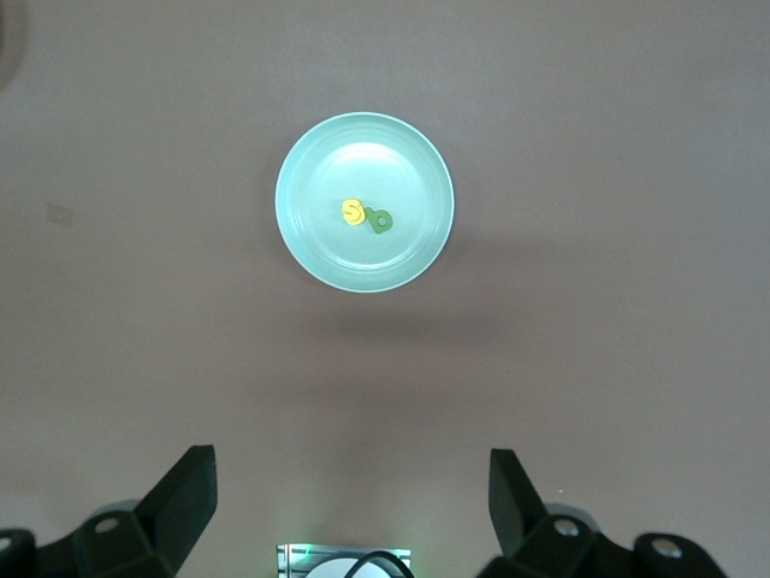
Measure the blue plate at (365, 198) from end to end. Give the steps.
Real size ≈ 19.9 cm
Endpoints: (364, 112), (364, 292)
Apparent size = 292 - 112 = 180 px
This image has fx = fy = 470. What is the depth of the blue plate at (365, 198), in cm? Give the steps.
Distance = focal length × real size / apparent size = 470 × 19.9 / 180 = 52.0 cm
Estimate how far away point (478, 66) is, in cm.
49.7
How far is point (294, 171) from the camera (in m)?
0.52
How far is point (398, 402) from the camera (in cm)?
61.0
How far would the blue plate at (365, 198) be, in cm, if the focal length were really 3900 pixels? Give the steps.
Distance = focal length × real size / apparent size = 3900 × 19.9 / 180 = 431.2 cm
